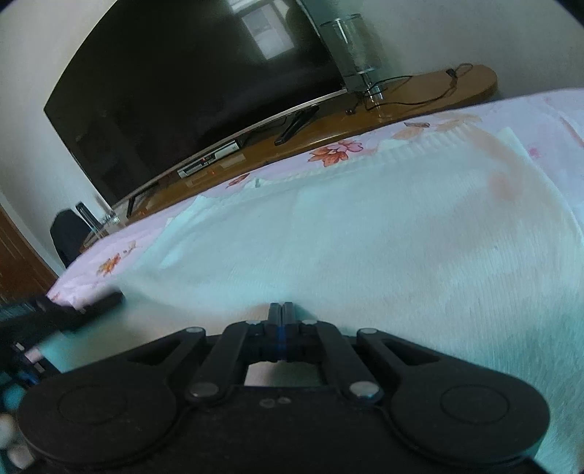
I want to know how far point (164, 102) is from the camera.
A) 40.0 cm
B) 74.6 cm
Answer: B
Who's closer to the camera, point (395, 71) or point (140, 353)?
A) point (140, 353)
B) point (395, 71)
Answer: A
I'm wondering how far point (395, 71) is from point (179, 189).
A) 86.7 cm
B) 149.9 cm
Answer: A
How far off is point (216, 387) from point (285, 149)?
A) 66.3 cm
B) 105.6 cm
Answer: A
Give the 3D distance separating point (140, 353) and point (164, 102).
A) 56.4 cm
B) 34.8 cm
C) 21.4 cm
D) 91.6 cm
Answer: D
